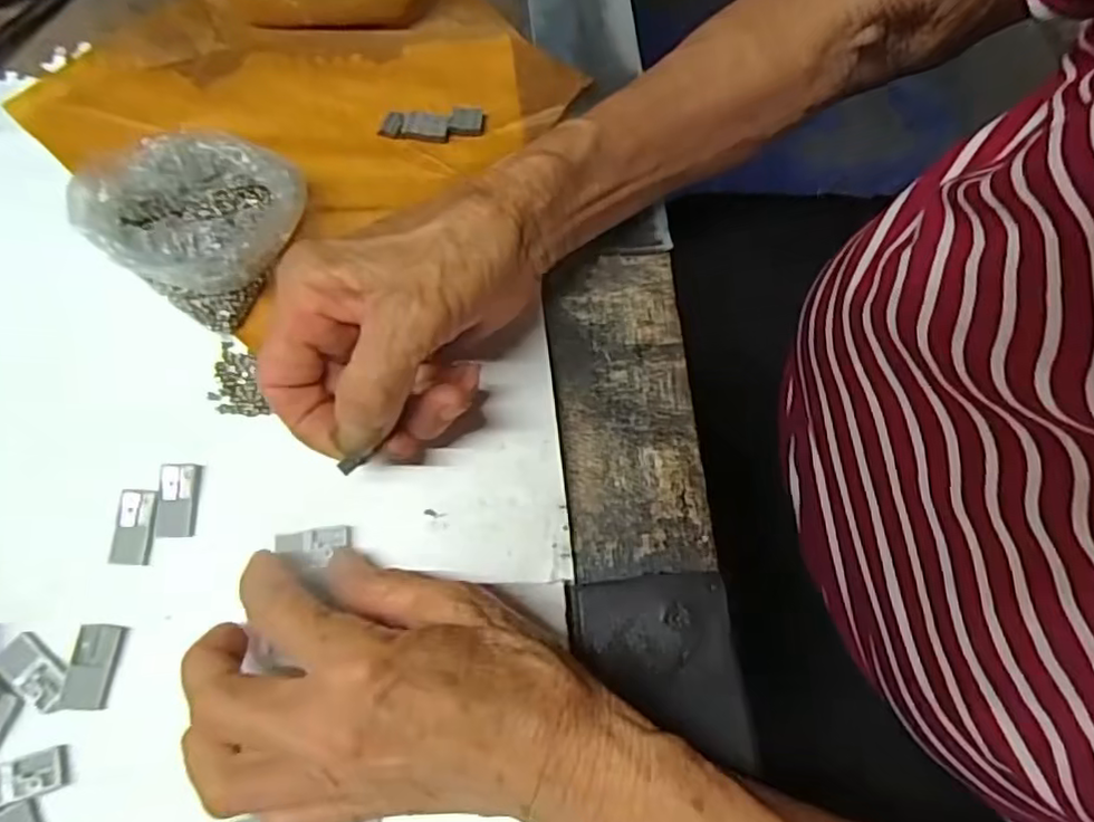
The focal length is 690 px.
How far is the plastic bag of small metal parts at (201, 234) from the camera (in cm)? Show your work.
Endpoints: (74, 175), (262, 287)
True size ≈ 8.9 cm
Apparent size = sqrt((262 - 74)^2 + (287 - 175)^2) = 219 px
Depth = focal length * true size / apparent size = 690 * 8.9 / 219 = 28.0 cm
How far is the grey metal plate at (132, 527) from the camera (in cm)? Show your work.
Endpoints: (140, 489), (127, 565)
True size ≈ 2.9 cm
Apparent size = sqrt((140 - 127)^2 + (565 - 489)^2) = 77 px
Depth = focal length * true size / apparent size = 690 * 2.9 / 77 = 26.0 cm
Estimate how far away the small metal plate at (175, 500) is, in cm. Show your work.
Endpoints: (181, 463), (172, 537)
True size ≈ 2.8 cm
Apparent size = sqrt((181 - 172)^2 + (537 - 463)^2) = 75 px
Depth = focal length * true size / apparent size = 690 * 2.8 / 75 = 25.8 cm
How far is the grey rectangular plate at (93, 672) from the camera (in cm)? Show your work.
Endpoints: (105, 624), (79, 710)
True size ≈ 3.2 cm
Apparent size = sqrt((105 - 79)^2 + (710 - 624)^2) = 90 px
Depth = focal length * true size / apparent size = 690 * 3.2 / 90 = 24.5 cm
